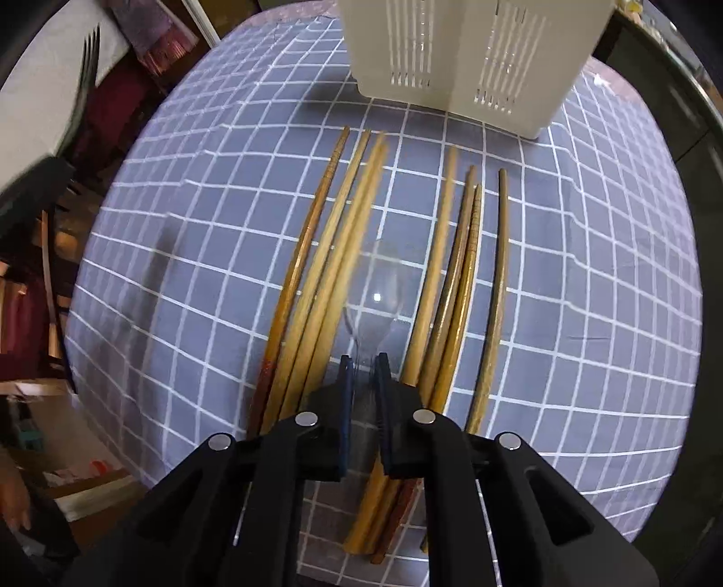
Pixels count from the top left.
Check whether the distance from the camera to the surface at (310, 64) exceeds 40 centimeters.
no

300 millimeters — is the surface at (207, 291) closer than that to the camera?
yes

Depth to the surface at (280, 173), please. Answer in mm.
approx. 152 millimeters

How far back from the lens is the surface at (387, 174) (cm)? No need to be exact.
approx. 14 centimeters

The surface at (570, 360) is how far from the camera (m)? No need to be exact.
approx. 0.11 meters

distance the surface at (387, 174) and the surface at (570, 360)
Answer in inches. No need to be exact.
approx. 6 inches

